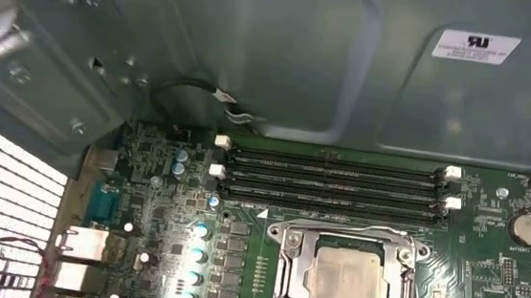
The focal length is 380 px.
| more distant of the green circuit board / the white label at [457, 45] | the green circuit board |
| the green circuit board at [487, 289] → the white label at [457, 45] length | 154 mm |
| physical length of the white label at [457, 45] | 30 mm |
